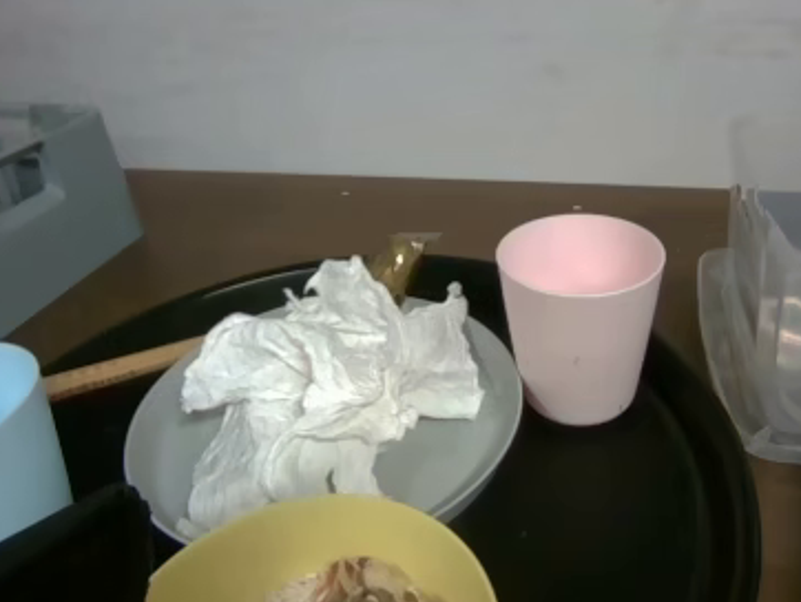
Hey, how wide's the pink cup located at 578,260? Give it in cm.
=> 6 centimetres.
